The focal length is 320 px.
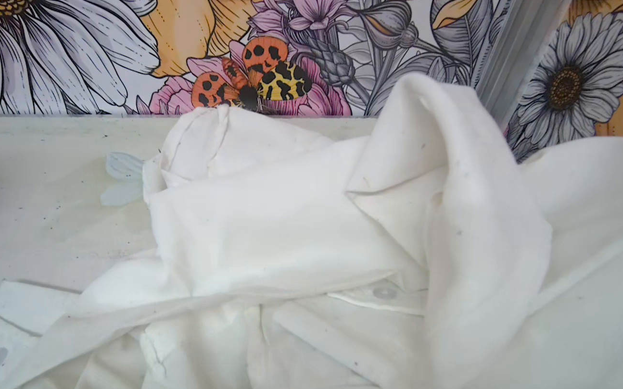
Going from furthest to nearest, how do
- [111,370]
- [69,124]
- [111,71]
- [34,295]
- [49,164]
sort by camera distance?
1. [111,71]
2. [69,124]
3. [49,164]
4. [34,295]
5. [111,370]

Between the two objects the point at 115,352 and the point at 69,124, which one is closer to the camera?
the point at 115,352

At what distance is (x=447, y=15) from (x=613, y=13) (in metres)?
0.142

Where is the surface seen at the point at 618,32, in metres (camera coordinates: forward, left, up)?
(0.331, -0.267, 0.129)

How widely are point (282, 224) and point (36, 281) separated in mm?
181

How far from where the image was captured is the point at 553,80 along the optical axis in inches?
15.42

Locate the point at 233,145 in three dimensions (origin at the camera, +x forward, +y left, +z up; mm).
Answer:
(224, 55, 29)

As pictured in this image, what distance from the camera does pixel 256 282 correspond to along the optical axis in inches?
7.28

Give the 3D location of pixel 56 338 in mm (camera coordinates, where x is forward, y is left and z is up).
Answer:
(165, 148, -77)

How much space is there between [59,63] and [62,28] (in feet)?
0.131

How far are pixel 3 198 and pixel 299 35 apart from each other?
337 millimetres

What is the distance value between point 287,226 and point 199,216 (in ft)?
0.171

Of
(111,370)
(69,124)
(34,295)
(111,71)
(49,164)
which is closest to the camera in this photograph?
(111,370)

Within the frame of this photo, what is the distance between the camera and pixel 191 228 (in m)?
0.185

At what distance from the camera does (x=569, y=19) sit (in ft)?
1.248

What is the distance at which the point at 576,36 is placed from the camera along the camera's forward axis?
14.60 inches

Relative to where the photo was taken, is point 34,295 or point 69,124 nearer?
point 34,295

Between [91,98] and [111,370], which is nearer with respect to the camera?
[111,370]

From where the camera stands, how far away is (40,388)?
15.5cm

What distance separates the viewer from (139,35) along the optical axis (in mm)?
380

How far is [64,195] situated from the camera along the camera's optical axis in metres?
0.275

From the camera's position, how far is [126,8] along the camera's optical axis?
0.365 m

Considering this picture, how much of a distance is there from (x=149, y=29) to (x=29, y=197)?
0.216 metres
